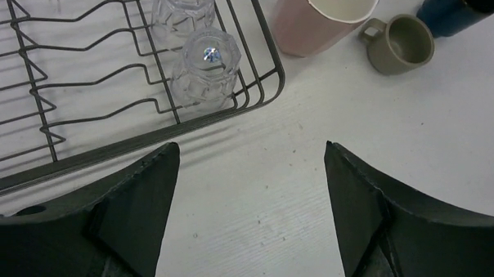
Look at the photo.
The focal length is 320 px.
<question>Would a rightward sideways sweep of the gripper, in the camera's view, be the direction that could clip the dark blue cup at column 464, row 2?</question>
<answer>Yes.</answer>
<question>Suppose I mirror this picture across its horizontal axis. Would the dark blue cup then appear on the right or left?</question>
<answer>Right.</answer>
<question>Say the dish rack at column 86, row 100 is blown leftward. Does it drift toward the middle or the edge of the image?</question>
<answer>The edge.</answer>
